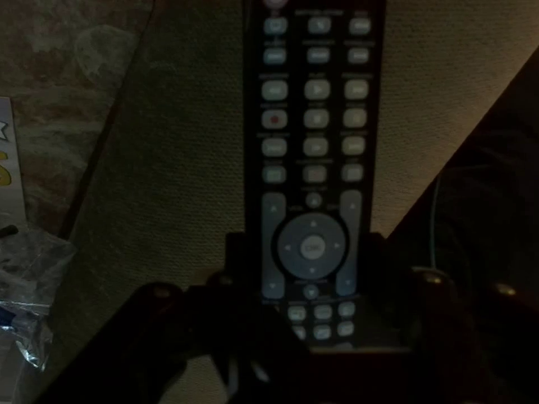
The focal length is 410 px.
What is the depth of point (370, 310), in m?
0.160
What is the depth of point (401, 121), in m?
0.258
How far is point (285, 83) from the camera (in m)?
0.138
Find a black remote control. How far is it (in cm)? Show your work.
Location: (311, 38)
Edges: (245, 173), (373, 173)
Size in pixels = 373 − 245 = 128 px
True size ≈ 4.6 cm
Depth = focal length × true size / size in pixels = 410 × 4.6 / 128 = 14.7 cm
